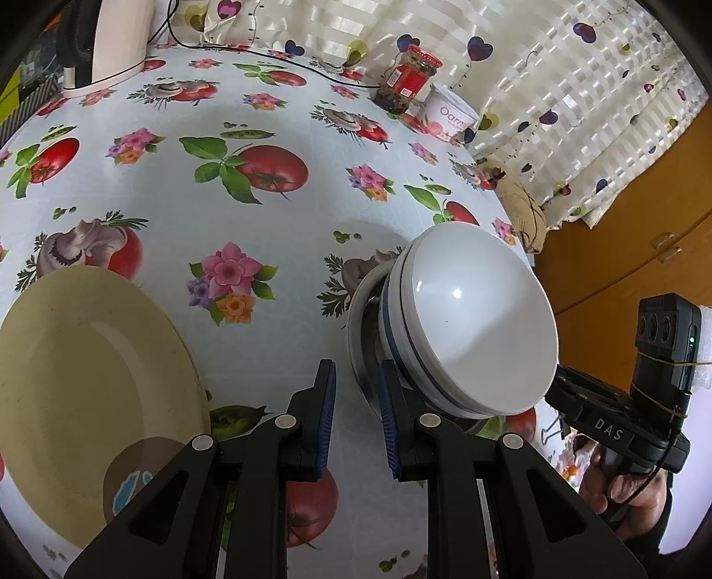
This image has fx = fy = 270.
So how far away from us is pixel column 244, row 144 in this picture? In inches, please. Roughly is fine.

about 8 in

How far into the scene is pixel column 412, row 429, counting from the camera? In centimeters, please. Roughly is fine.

about 7 cm

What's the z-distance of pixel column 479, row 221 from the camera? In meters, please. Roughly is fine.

about 0.35 m

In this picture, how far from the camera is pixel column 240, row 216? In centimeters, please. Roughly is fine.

about 18 cm

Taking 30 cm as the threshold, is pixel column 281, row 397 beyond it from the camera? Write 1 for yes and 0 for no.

0

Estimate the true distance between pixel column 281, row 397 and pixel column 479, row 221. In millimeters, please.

about 344 mm

